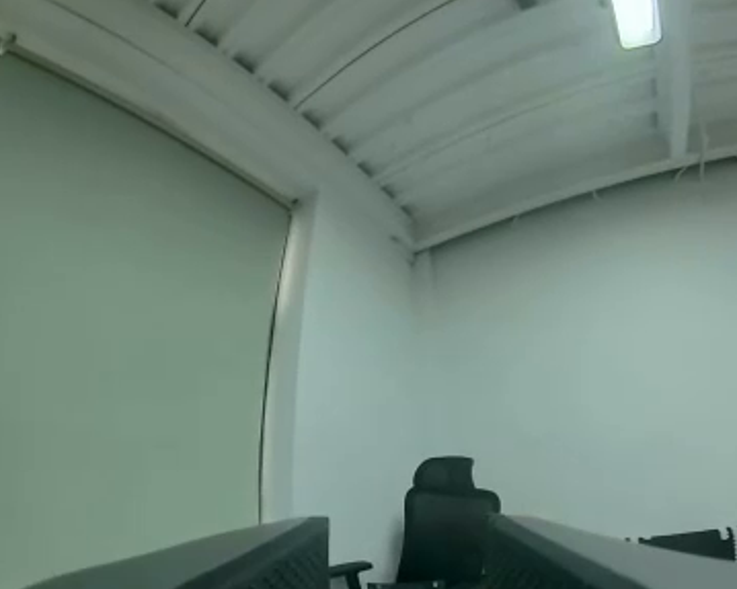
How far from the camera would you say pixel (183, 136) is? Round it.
1.61 m.

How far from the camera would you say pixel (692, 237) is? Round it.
1.54 m.

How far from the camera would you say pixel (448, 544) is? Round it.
1.10 m.

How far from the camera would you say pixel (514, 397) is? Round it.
1.89 m.

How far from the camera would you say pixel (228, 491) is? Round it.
1.24 m.

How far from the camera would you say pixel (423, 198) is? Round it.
2.65 m.

